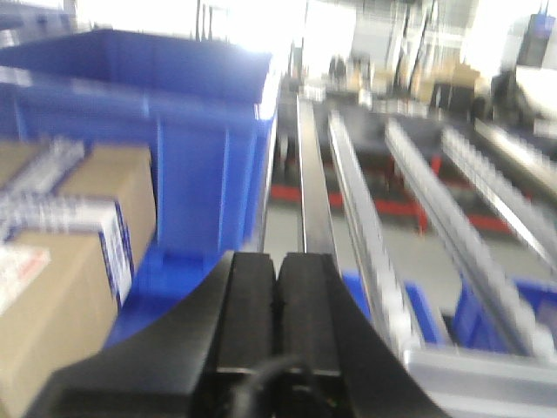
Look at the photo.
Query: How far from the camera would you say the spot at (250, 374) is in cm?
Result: about 7.3 cm
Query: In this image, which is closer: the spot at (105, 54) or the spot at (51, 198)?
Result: the spot at (51, 198)
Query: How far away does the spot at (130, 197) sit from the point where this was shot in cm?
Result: about 36.3 cm
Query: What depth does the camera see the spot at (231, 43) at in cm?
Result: about 78.4 cm
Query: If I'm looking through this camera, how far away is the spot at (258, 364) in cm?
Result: about 7.5 cm
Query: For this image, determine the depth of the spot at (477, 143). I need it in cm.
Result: about 107.2 cm
